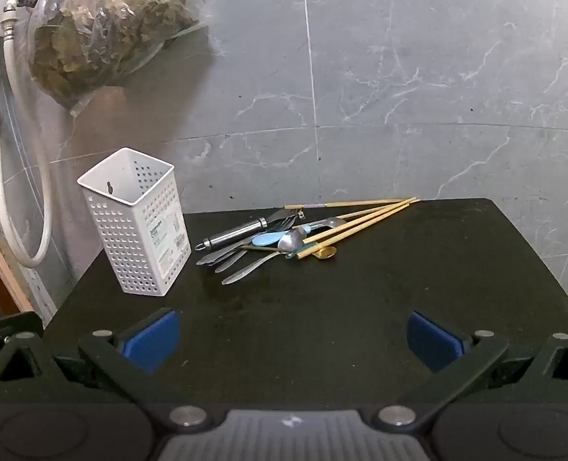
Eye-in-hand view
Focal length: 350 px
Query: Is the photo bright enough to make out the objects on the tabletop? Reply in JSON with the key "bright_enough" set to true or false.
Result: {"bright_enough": true}
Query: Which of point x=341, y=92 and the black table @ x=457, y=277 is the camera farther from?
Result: Point x=341, y=92
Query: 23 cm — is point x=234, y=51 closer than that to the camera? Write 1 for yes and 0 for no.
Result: 0
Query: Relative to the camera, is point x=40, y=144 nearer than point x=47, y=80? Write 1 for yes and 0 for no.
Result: 0
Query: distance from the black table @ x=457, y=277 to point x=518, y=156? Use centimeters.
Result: 29.5 cm
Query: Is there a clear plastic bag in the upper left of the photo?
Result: Yes, a clear plastic bag is in the upper left.
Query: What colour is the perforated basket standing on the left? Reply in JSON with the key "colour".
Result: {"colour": "white"}
